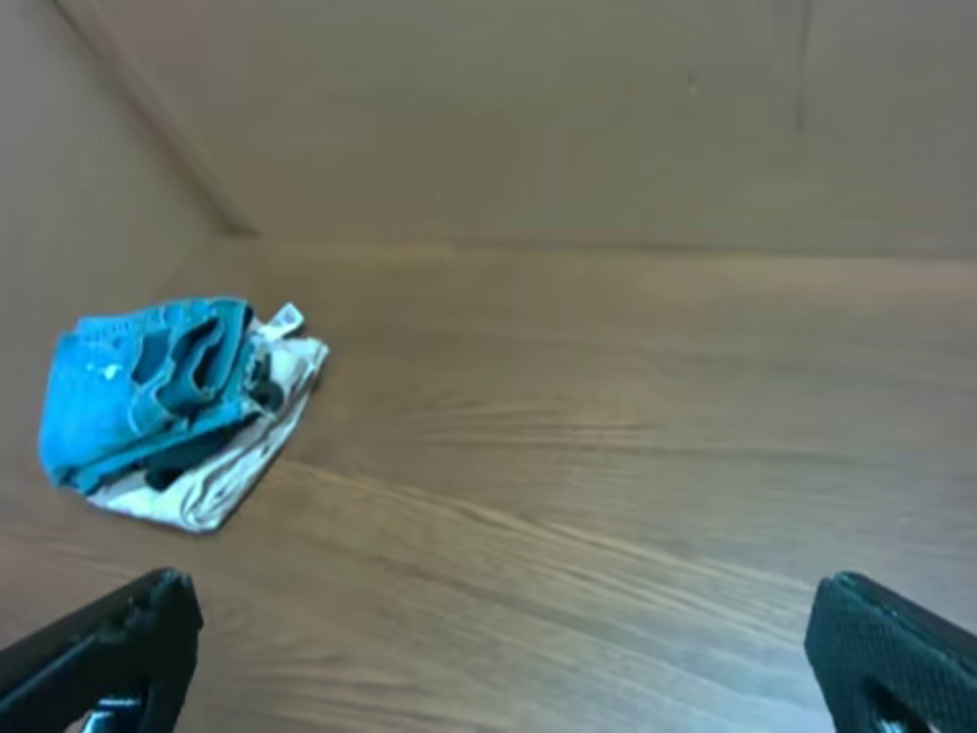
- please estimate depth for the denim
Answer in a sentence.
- The distance between the lens and the denim is 74.0 cm.
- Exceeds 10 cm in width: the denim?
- Yes
